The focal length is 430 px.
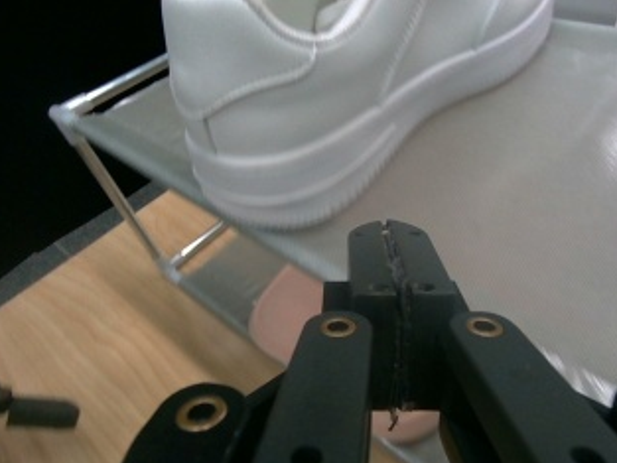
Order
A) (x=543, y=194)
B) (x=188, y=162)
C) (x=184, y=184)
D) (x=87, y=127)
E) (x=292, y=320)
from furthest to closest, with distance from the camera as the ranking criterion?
1. (x=292, y=320)
2. (x=87, y=127)
3. (x=188, y=162)
4. (x=184, y=184)
5. (x=543, y=194)

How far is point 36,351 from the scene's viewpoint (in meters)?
0.425

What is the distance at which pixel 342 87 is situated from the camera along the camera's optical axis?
0.169 m

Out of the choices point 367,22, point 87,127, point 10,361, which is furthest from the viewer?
point 10,361

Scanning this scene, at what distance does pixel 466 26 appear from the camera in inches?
8.38

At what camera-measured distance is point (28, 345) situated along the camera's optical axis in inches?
17.00

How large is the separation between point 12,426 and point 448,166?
320 mm

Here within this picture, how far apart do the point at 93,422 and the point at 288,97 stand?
33.1 centimetres

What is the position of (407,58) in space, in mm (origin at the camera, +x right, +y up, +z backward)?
(45, 78, -190)

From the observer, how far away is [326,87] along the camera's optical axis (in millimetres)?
165

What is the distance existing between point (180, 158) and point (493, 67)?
189 mm

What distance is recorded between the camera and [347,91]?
0.566ft

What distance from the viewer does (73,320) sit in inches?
17.39

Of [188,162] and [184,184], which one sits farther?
[188,162]

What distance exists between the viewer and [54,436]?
1.186 feet

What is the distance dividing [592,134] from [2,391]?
1.286ft

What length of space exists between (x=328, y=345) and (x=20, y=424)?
31.8cm

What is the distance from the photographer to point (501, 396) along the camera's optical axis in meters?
0.054

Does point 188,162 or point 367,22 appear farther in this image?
point 188,162

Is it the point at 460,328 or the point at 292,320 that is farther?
the point at 292,320

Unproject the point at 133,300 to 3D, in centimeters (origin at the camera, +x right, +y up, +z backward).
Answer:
(-17.3, -6.9, -44.3)

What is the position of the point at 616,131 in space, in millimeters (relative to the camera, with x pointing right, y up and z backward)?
(163, 53, -212)

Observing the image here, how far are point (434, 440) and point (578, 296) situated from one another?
178 millimetres
